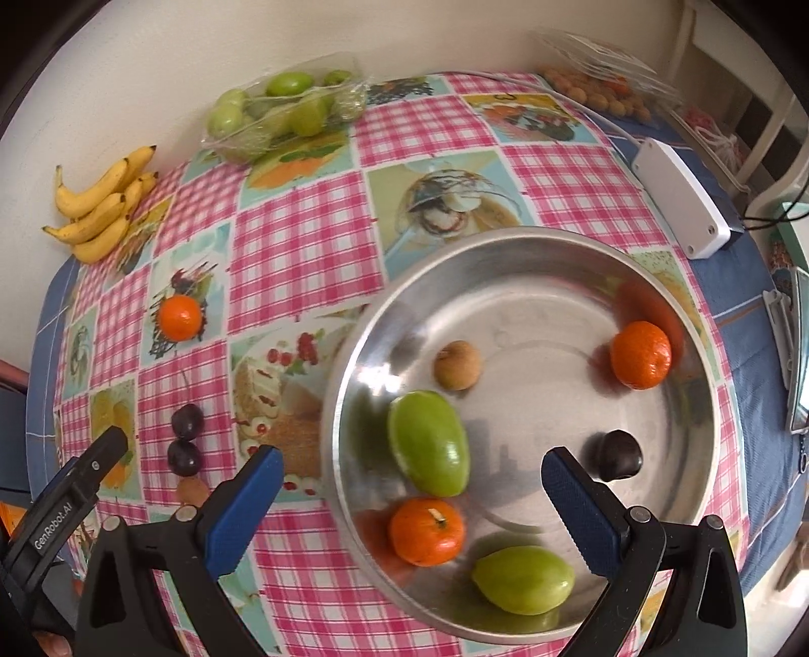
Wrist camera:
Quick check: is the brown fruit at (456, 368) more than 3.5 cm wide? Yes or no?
no
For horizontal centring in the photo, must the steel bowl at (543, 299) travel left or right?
left
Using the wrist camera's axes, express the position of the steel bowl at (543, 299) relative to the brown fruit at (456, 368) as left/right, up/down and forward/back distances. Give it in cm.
right 6.1, then up 4.2, then forward 2.3
